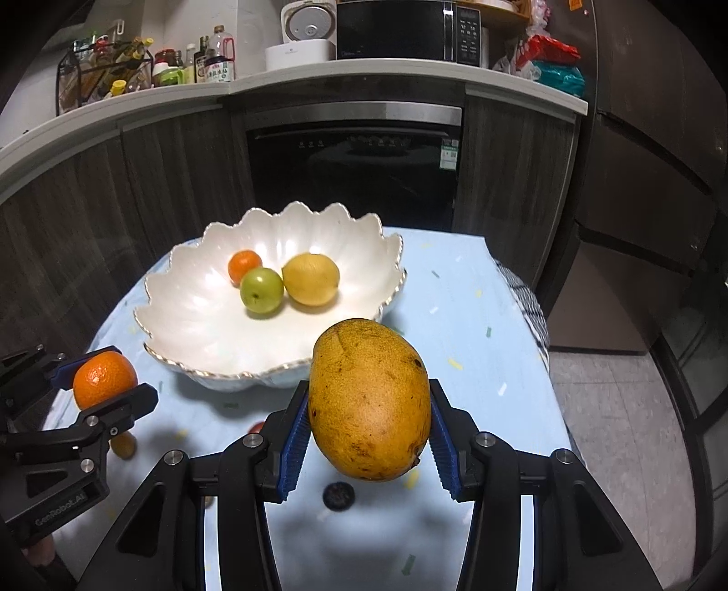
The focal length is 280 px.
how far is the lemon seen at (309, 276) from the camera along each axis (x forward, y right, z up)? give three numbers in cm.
(26.7, -5.7, 3.5)
